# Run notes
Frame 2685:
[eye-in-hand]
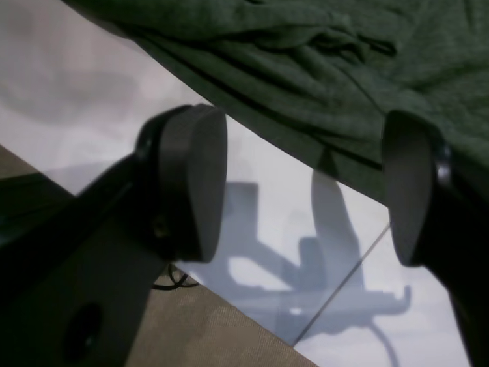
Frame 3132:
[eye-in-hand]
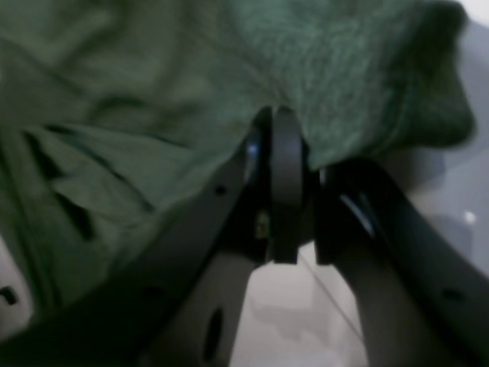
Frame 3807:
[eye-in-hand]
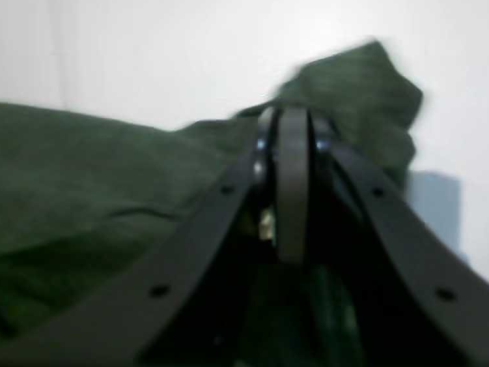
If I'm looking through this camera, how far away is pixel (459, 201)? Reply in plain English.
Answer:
4.8 inches from the camera.
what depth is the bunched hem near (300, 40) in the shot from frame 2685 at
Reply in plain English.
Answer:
That's 6.3 inches.
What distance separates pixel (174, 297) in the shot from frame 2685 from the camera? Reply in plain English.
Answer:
Close to 43.1 inches.
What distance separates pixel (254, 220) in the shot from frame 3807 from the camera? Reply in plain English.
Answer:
3.6 inches from the camera.
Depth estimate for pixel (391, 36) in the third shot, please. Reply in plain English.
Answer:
Close to 4.8 inches.
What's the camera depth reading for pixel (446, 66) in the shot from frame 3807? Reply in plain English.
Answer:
I'd say 4.6 inches.
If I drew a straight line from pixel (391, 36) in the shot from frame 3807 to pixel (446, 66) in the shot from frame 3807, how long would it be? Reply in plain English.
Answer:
The distance is about 0.9 inches.
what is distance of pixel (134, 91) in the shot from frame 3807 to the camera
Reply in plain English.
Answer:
I'd estimate 6.0 inches.
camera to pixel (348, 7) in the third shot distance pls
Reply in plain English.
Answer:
It's 4.9 inches away.
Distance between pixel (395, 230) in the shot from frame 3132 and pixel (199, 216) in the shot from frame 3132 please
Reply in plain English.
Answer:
Roughly 1.6 inches.
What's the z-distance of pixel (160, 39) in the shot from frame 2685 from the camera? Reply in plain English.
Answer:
I'd say 7.4 inches.
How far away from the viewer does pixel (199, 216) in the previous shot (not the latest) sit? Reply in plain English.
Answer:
Close to 3.1 inches.
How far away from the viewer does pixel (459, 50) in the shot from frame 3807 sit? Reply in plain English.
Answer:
It's 4.5 inches away.
